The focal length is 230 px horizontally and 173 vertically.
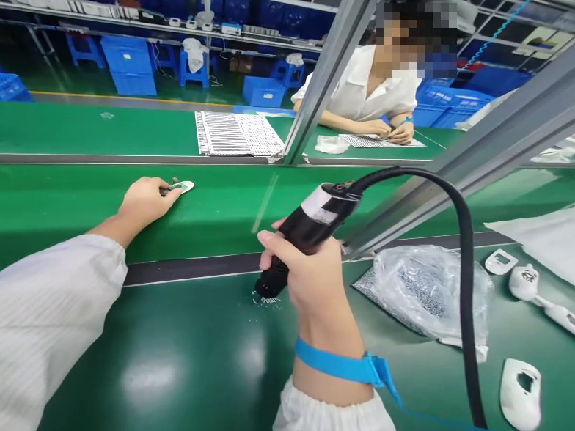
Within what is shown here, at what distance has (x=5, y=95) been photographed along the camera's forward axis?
1137 millimetres

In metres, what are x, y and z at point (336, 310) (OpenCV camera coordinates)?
(0.041, 0.110, 0.221)

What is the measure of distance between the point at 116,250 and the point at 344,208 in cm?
26.6

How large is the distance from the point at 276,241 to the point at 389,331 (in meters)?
0.288

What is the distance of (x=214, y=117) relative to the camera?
2.297 ft

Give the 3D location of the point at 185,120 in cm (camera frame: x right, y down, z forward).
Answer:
(-51.4, -63.6, 104.5)

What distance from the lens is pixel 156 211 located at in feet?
1.159

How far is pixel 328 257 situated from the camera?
0.236m

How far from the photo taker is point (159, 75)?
2.520m

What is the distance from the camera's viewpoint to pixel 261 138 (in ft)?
2.154

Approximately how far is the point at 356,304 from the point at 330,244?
20.4cm

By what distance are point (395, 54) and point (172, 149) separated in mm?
1089

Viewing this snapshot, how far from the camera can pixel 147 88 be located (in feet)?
6.818

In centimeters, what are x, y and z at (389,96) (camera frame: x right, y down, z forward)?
(40.0, -62.5, 91.8)

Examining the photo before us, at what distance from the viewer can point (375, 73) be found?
0.811m

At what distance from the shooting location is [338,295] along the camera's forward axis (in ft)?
0.745
